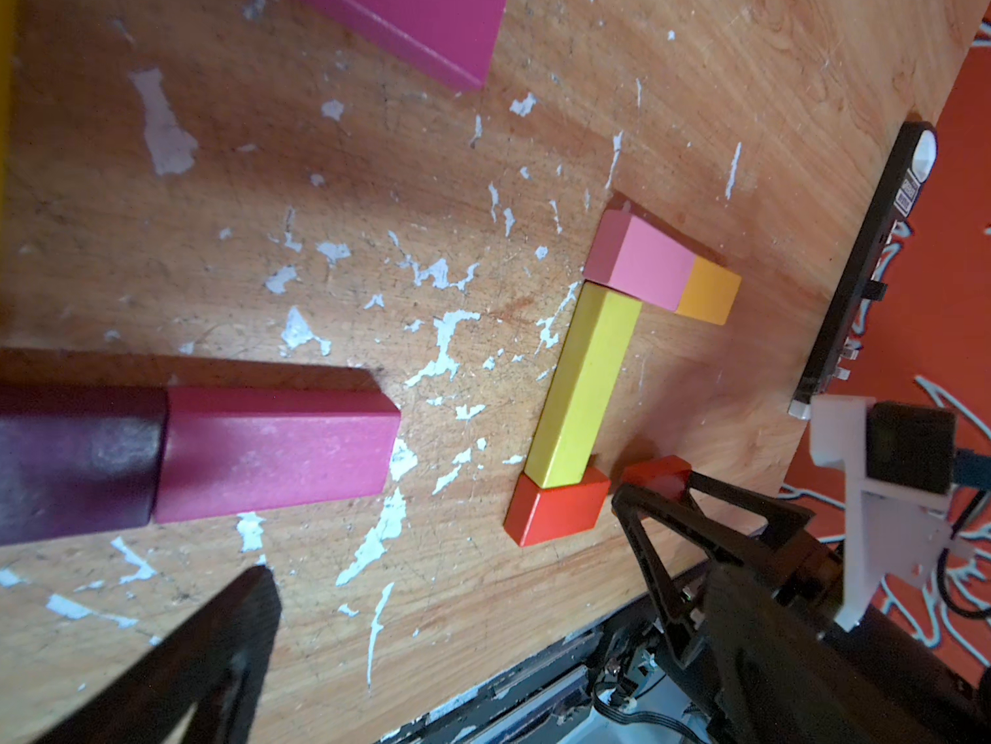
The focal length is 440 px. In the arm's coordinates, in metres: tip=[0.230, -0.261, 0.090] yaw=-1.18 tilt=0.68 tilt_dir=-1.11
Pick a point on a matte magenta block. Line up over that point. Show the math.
Matte magenta block: pixel (257, 447)
Spot straight below the gripper: (375, 451)
Gap right in the picture ≈ -0.030 m
Gap up in the picture ≈ 0.014 m
Picture right, in the arm's axes = (cos(yaw), sin(yaw)) = (cos(-1.18), sin(-1.18)) = (0.381, -0.925)
Picture up, in the arm's axes = (-sin(yaw), cos(yaw)) = (0.925, 0.381)
Move = gap right * picture right + gap up * picture up = -0.030 * (0.381, -0.925) + 0.014 * (0.925, 0.381) = (0.002, 0.033) m
Target = tip + move = (0.230, -0.261) + (0.002, 0.033) = (0.232, -0.228) m
Distance to move = sqrt(0.002^2 + 0.033^2) = 0.033 m
Lined up already (within 0.02 m)? 0.033 >= 0.02, so no
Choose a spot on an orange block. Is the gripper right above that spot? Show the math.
Orange block: pixel (550, 513)
Spot straight below the gripper: (375, 451)
Gap right in the picture ≈ 0.081 m
Gap up in the picture ≈ -0.072 m
Picture right, in the arm's axes = (cos(yaw), sin(yaw)) = (cos(-1.18), sin(-1.18)) = (0.381, -0.925)
Picture up, in the arm's axes = (-sin(yaw), cos(yaw)) = (0.925, 0.381)
Move = gap right * picture right + gap up * picture up = 0.081 * (0.381, -0.925) + (-0.072) * (0.925, 0.381) = (-0.036, -0.102) m
Target = tip + move = (0.230, -0.261) + (-0.036, -0.102) = (0.194, -0.363) m
Distance to move = sqrt((-0.036)^2 + (-0.102)^2) = 0.108 m
Lined up (within 0.02 m)? 0.108 >= 0.02, so no
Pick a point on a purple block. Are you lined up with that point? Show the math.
Purple block: pixel (31, 467)
Spot straight below the gripper: (375, 451)
Gap right in the picture ≈ -0.068 m
Gap up in the picture ≈ 0.028 m (measured parallel to the ground, though from here the point appears below the landing spot)
Picture right, in the arm's axes = (cos(yaw), sin(yaw)) = (cos(-1.18), sin(-1.18)) = (0.381, -0.925)
Picture up, in the arm's axes = (-sin(yaw), cos(yaw)) = (0.925, 0.381)
Move = gap right * picture right + gap up * picture up = -0.068 * (0.381, -0.925) + 0.028 * (0.925, 0.381) = (0.000, 0.074) m
Target = tip + move = (0.230, -0.261) + (0.000, 0.074) = (0.230, -0.187) m
Distance to move = sqrt(0.000^2 + 0.074^2) = 0.074 m
Lined up (within 0.02 m)? 0.074 >= 0.02, so no
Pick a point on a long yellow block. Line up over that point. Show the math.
Long yellow block: pixel (602, 325)
Spot straight below the gripper: (375, 451)
Gap right in the picture ≈ 0.105 m
Gap up in the picture ≈ 0.012 m
Picture right, in the arm's axes = (cos(yaw), sin(yaw)) = (cos(-1.18), sin(-1.18)) = (0.381, -0.925)
Picture up, in the arm's axes = (-sin(yaw), cos(yaw)) = (0.925, 0.381)
Move = gap right * picture right + gap up * picture up = 0.105 * (0.381, -0.925) + 0.012 * (0.925, 0.381) = (0.051, -0.093) m
Target = tip + move = (0.230, -0.261) + (0.051, -0.093) = (0.281, -0.354) m
Distance to move = sqrt(0.051^2 + (-0.093)^2) = 0.106 m
Lined up already (within 0.02 m)? 0.106 >= 0.02, so no
